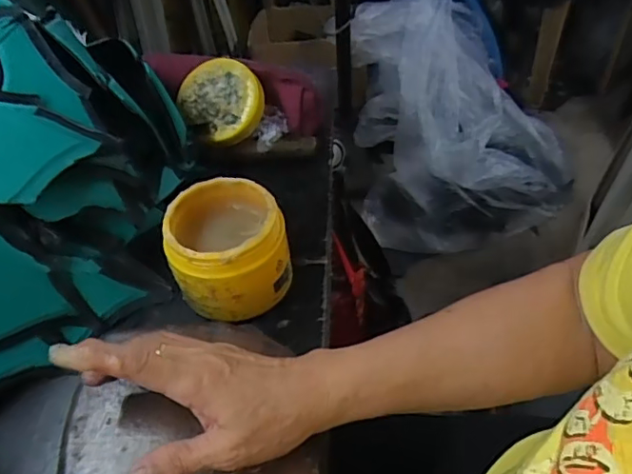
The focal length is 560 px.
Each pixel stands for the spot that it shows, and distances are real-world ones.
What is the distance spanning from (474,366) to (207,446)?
0.176 meters

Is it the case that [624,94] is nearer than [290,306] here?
No

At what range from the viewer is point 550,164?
1.433 metres

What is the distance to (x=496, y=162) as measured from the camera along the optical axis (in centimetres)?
138.1

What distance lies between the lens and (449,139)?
4.604 ft

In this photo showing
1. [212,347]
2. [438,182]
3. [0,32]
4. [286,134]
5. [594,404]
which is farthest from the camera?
[438,182]

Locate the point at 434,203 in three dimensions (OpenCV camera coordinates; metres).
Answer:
(0.291, -0.083, 1.366)

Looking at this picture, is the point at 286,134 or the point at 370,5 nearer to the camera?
the point at 286,134

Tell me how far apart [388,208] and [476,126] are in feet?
1.008

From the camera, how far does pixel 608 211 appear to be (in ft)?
3.772

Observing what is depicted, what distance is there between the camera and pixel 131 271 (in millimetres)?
478

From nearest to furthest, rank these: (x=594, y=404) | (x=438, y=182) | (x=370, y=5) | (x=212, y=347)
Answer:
(x=594, y=404) < (x=212, y=347) < (x=438, y=182) < (x=370, y=5)

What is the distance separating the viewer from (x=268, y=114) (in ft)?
1.944

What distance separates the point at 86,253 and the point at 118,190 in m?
0.058

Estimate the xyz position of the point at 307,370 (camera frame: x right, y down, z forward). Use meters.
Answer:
(-0.005, 0.086, 0.357)

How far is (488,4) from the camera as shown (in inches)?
68.50

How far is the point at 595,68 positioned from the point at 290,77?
4.736 ft

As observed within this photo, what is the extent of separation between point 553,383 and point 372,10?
1.319 meters

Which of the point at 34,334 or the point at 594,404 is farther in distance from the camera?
the point at 34,334

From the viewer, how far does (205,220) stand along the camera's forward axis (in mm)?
462

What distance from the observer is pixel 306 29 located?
6.367 ft

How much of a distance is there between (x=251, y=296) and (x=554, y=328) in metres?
0.218

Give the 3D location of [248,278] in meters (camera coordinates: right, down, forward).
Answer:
(-0.051, 0.031, 0.422)
